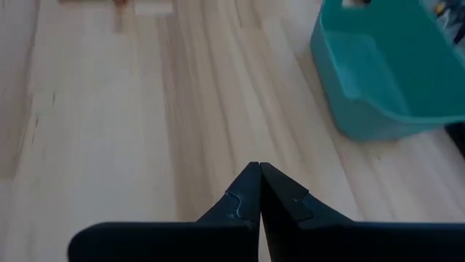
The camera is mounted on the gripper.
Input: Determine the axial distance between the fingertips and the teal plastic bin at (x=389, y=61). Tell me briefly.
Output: Roughly 17.4cm.
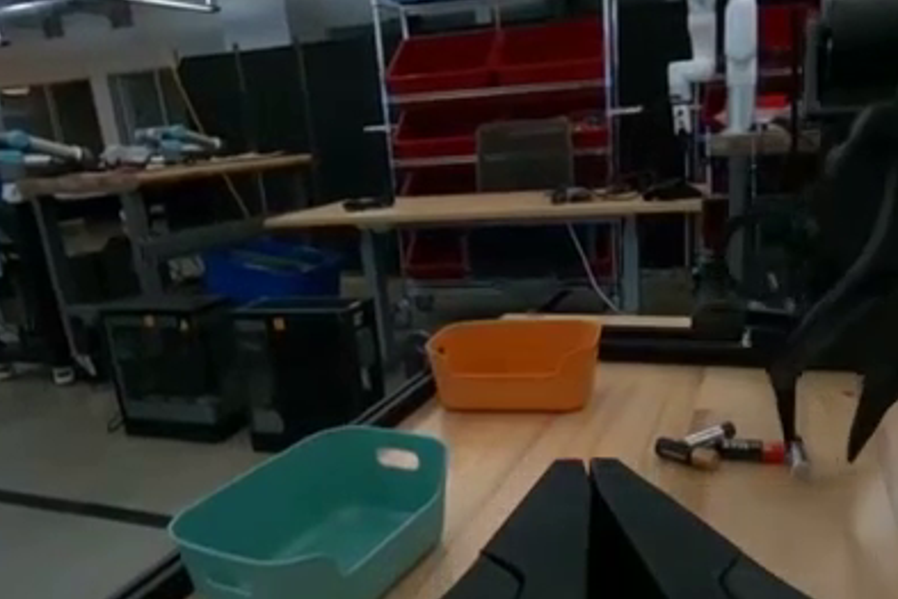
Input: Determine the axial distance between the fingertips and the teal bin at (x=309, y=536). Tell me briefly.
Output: Roughly 31.0cm.
